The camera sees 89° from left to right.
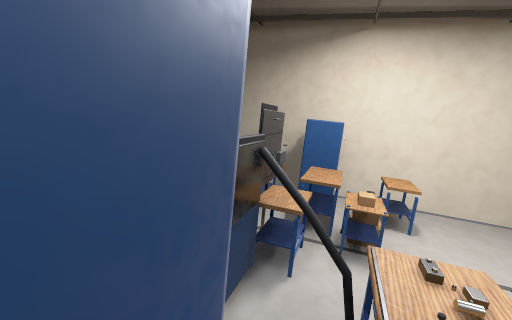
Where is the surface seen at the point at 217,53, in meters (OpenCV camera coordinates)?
(-0.030, -0.084, 0.206)

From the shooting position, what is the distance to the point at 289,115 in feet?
22.943

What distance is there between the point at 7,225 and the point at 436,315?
6.601 ft

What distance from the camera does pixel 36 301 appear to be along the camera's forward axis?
10.3 centimetres

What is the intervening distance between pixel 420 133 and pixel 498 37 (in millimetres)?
2329

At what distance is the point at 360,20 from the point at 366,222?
474.4cm

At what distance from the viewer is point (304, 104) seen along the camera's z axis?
22.396 ft

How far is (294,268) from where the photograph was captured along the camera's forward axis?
3352 mm

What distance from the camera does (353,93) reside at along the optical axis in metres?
6.404

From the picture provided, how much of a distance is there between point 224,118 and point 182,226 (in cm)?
9.9

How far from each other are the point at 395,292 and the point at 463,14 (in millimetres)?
6179

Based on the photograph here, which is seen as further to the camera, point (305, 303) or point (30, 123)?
point (305, 303)

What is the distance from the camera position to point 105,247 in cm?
13.1

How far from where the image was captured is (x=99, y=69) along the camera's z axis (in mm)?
114

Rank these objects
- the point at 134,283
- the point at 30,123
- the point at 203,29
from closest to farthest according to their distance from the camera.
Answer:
the point at 30,123, the point at 134,283, the point at 203,29

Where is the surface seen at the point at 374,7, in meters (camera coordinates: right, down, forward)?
(2.612, -3.361, 5.782)

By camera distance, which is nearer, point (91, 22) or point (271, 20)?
point (91, 22)

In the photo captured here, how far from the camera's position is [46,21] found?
92 mm

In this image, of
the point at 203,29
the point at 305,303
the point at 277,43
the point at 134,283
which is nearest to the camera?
the point at 134,283

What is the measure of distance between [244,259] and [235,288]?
31.0 cm

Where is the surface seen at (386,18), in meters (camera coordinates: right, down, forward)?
(2.860, -3.101, 5.749)

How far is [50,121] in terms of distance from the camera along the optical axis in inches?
3.87
